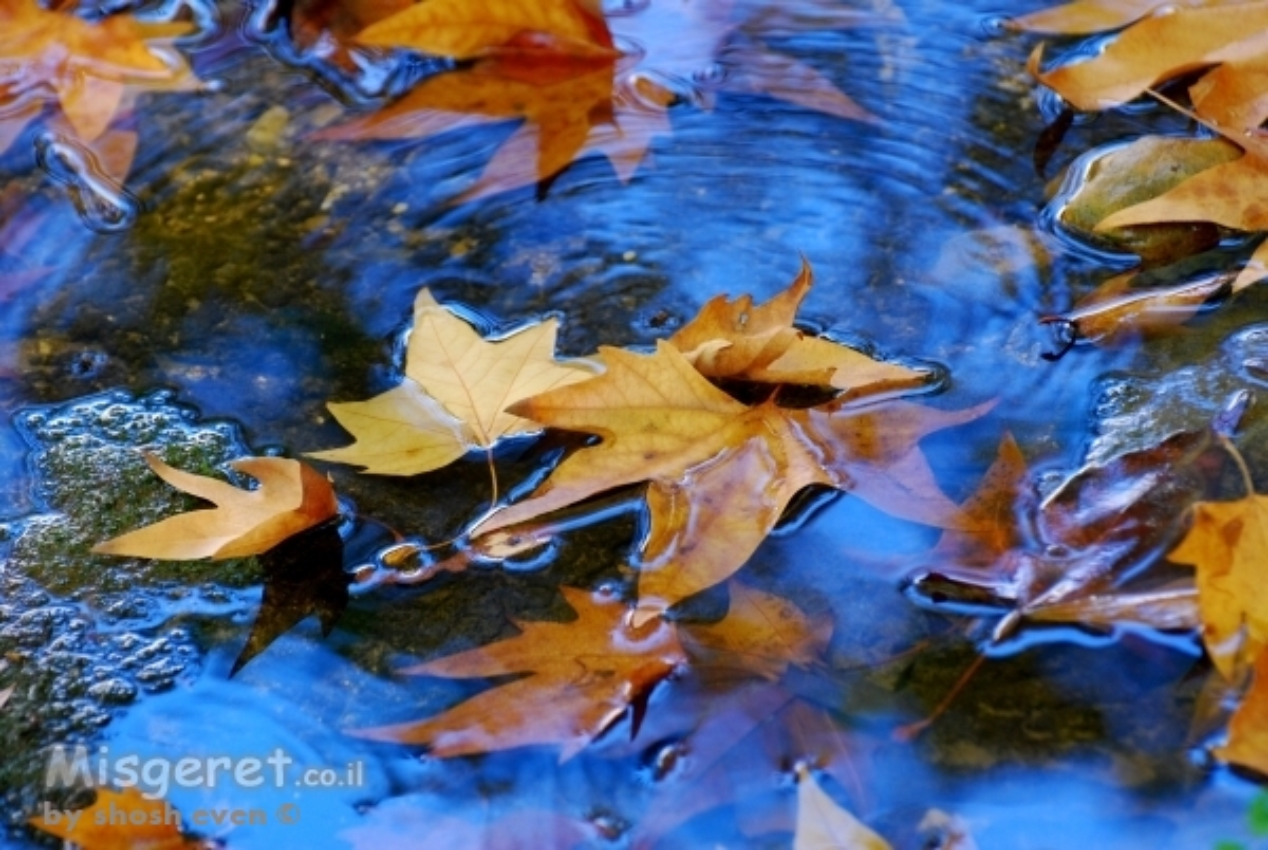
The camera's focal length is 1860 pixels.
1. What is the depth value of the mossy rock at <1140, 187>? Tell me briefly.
Close to 737 millimeters.
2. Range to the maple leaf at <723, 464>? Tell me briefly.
About 640 millimeters from the camera.
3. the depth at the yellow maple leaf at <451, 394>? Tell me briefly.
About 675 millimeters from the camera.
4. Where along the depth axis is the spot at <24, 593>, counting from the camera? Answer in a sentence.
Its depth is about 638 millimeters.
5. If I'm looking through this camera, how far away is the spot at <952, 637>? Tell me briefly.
About 607 millimeters.
